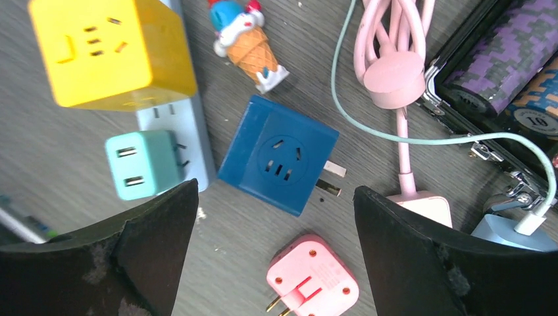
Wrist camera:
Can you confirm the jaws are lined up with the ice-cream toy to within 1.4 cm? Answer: nope
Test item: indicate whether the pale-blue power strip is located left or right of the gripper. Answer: left
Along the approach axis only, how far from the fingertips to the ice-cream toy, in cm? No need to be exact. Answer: 10 cm
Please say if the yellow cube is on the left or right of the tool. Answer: left
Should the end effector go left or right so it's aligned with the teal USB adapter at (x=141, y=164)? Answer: left
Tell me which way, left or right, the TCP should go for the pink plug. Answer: right
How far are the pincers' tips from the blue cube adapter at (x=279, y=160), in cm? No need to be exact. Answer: 3 cm
